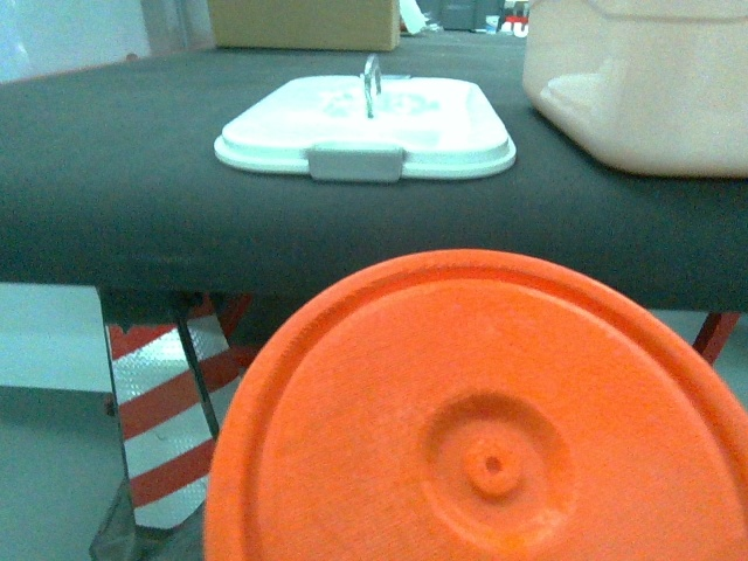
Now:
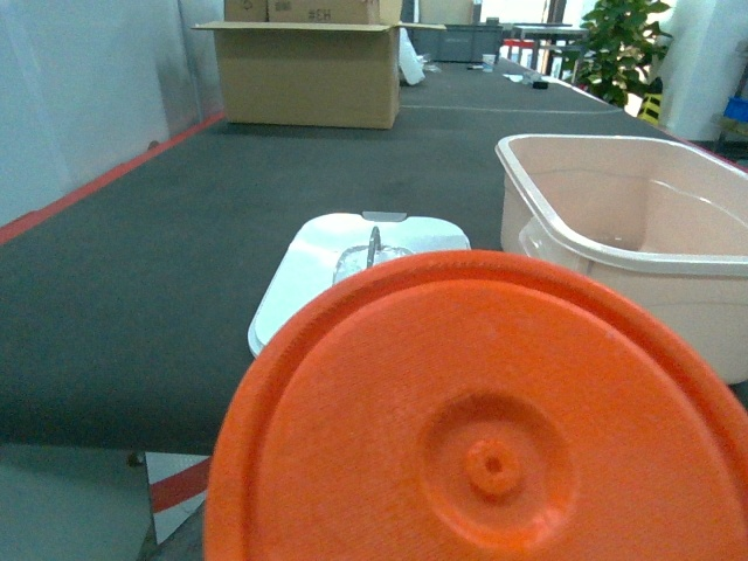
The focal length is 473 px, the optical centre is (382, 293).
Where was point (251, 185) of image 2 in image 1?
[237, 74]
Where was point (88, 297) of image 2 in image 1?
[28, 126]
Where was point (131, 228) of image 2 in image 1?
[94, 92]
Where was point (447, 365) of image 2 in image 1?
moved
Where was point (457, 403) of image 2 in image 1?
moved
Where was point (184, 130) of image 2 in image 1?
[168, 52]
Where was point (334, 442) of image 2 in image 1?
moved
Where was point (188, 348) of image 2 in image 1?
[142, 154]
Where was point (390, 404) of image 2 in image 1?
moved
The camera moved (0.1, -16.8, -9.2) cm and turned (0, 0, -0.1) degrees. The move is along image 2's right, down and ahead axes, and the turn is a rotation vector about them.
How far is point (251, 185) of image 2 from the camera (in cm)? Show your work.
Same point in image 1: (237, 74)
Lens distortion: small
Corrected for the turn = (237, 74) rotated by (0, 0, 0.1) degrees = (237, 74)
Parallax in y = 74 − 185 = -111 px
Pixels from centre = 74 − 293 = -219 px
Depth = (focal length × move down − pixels from centre × move ahead) ÷ parallax = (473 × (-16.8) − (-219) × (-9.2)) ÷ (-111) = (-7946.4 − 2014.8) ÷ (-111) = -9961.2 ÷ (-111) = 89.7 cm
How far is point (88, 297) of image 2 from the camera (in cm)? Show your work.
Same point in image 1: (28, 126)
Lens distortion: small
Corrected for the turn = (28, 126) rotated by (0, 0, 0.1) degrees = (28, 125)
Parallax in y = 125 − 297 = -172 px
Pixels from centre = 125 − 293 = -168 px
Depth = (focal length × move down − pixels from centre × move ahead) ÷ parallax = (473 × (-16.8) − (-168) × (-9.2)) ÷ (-172) = (-7946.4 − 1545.6) ÷ (-172) = -9492 ÷ (-172) = 55.2 cm
